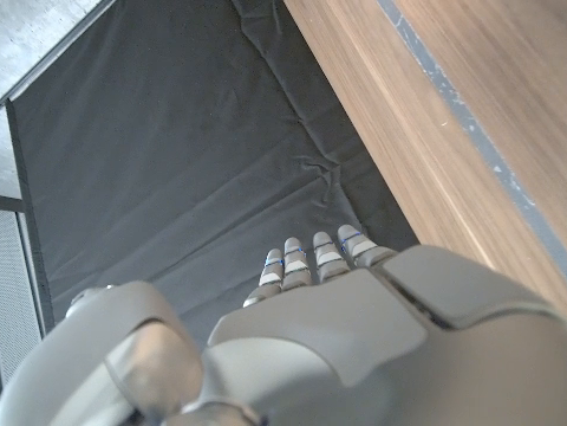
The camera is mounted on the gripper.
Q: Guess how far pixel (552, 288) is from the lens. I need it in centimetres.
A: 25 centimetres.
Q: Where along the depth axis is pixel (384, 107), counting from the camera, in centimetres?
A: 38 centimetres.
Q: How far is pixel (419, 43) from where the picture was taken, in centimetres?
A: 26 centimetres.
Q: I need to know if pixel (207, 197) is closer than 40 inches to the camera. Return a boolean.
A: True
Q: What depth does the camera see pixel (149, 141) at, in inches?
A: 25 inches.
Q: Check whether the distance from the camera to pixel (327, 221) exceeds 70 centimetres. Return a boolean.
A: False
